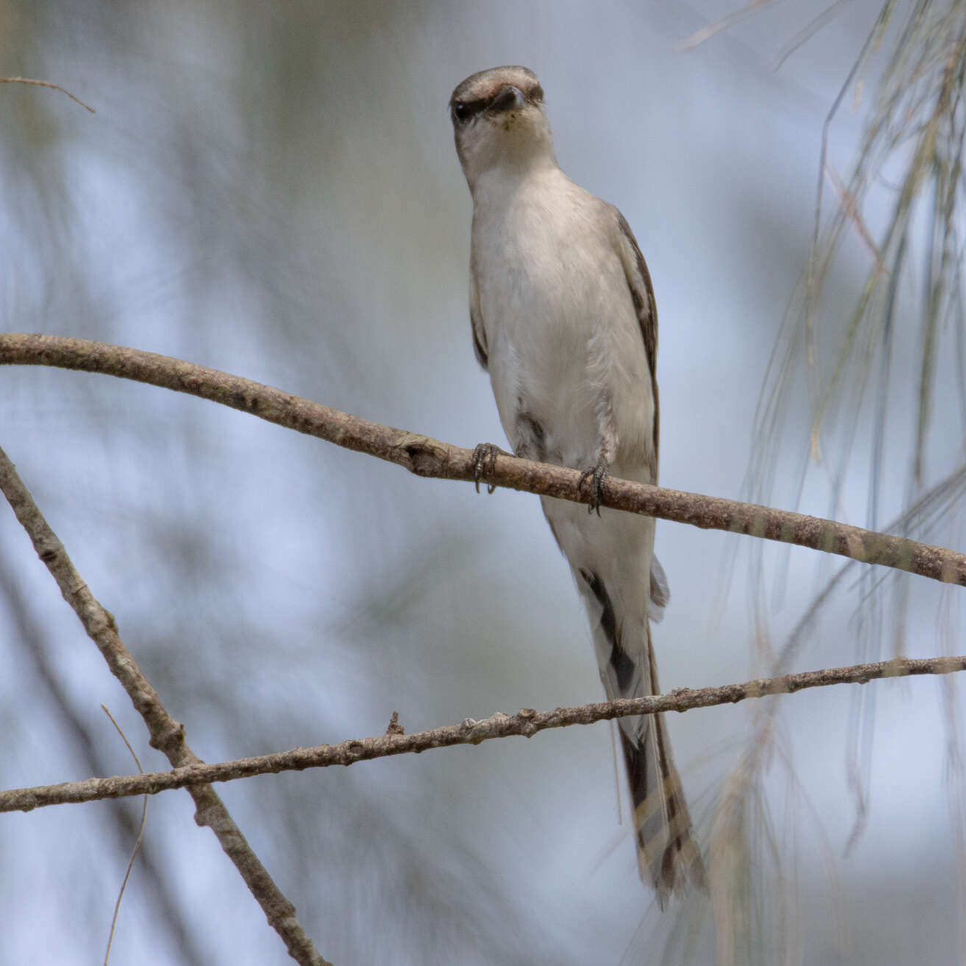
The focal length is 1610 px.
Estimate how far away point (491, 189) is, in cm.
35.5
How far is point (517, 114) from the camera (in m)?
0.34
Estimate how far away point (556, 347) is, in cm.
35.1
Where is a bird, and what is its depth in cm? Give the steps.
Position in the image: (579, 408)
Opposite edges: (502, 71), (680, 892)
Span in pixels = sqrt((680 - 502)**2 + (892 - 71)**2) = 840 px
Physical span ~ 18.5 cm
Depth = focal length * physical span / span in pixels = 1610 * 18.5 / 840 = 35.5 cm
